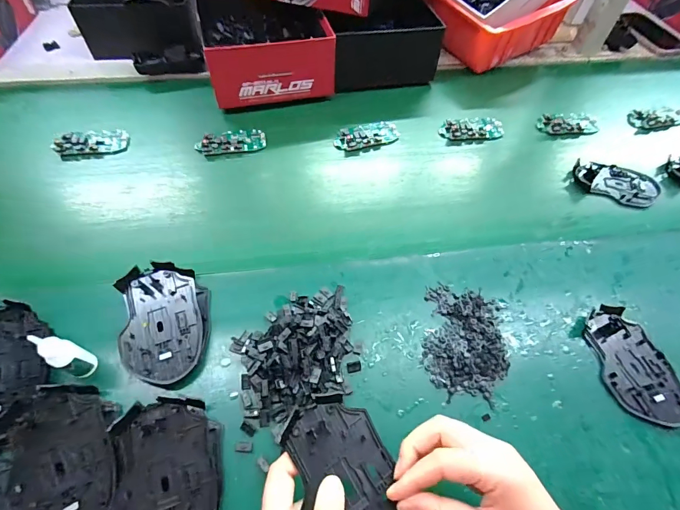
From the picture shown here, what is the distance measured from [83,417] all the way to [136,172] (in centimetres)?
32.4

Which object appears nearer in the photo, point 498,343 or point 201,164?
point 498,343

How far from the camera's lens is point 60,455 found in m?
0.292

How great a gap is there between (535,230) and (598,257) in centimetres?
7.7

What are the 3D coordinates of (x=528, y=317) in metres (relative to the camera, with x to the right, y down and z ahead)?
(0.202, 0.067, 0.395)

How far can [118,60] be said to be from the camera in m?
0.618

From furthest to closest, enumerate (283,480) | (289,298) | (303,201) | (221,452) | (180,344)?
(303,201) → (289,298) → (180,344) → (221,452) → (283,480)

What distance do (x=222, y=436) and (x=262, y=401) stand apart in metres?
0.043

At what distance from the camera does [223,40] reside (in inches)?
25.13

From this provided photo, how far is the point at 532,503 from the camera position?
230mm

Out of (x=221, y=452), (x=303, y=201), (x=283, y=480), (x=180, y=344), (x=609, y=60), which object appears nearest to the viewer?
(x=283, y=480)

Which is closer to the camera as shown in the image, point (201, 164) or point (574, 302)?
point (574, 302)

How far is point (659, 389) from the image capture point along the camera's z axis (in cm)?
35.6

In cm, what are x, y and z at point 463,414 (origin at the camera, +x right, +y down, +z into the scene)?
(11.5, 14.9, 34.1)

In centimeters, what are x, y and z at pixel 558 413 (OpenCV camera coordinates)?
(20.6, 14.9, 34.4)

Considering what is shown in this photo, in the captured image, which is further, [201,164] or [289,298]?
[201,164]

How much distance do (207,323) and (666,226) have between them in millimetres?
566

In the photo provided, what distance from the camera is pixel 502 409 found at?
34.4cm

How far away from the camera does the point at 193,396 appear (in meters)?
0.337

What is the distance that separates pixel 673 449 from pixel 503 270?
215 millimetres

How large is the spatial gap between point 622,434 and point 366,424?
24.4cm

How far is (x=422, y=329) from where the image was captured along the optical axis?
0.382 metres

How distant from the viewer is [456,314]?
15.36 inches
